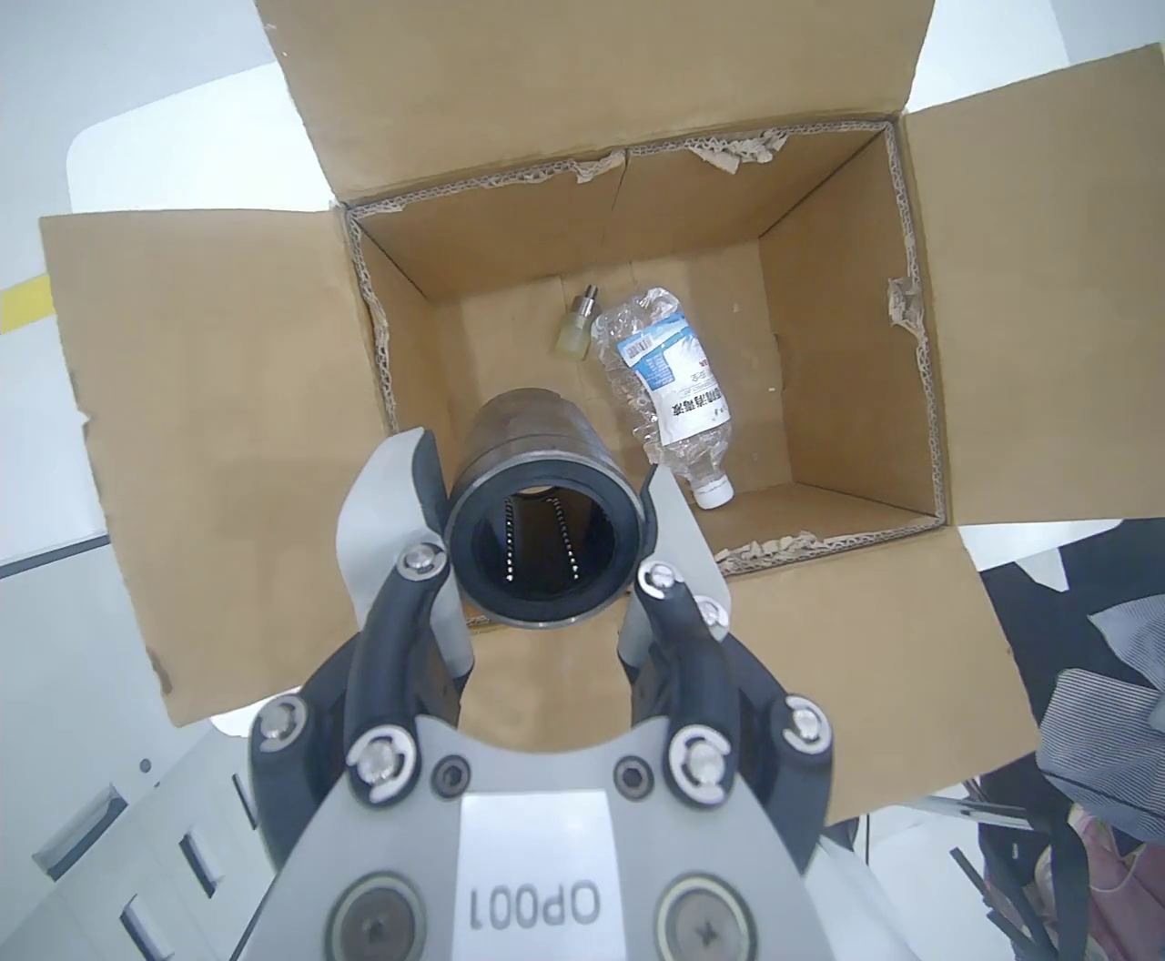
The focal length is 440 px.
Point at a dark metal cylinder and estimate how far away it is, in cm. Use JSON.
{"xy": [526, 426], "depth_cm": 11.3}
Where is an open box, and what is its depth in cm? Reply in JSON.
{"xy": [846, 366], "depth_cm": 29.8}
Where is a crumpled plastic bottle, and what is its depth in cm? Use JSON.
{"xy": [670, 382], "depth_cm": 32.3}
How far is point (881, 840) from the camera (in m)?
1.107
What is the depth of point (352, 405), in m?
0.218
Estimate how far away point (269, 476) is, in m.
0.200
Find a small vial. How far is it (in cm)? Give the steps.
Location: (574, 334)
Opposite edges: (569, 356), (590, 284)
Size in the image = √((590 − 569)² + (356 − 284)²) = 75 px
Physical size ≈ 6.3 cm
Distance = focal length × physical size / size in the image = 440 × 6.3 / 75 = 37.0 cm
